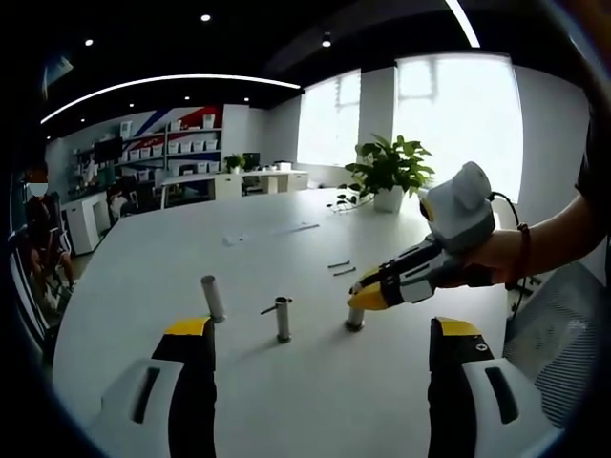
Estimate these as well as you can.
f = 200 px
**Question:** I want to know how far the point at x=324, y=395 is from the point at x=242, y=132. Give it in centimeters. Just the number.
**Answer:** 597

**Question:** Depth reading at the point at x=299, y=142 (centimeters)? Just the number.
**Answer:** 428

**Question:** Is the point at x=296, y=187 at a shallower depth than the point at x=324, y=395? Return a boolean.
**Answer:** false

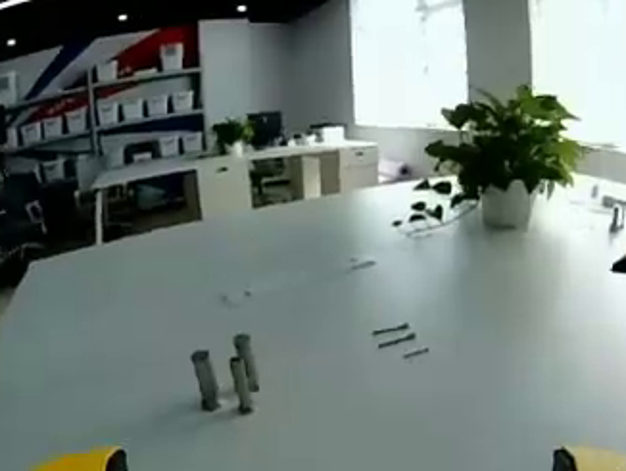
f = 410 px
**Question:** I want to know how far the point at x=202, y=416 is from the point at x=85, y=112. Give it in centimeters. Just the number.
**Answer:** 551

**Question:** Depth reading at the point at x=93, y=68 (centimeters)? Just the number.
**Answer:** 470

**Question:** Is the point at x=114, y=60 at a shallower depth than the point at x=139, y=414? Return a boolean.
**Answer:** false

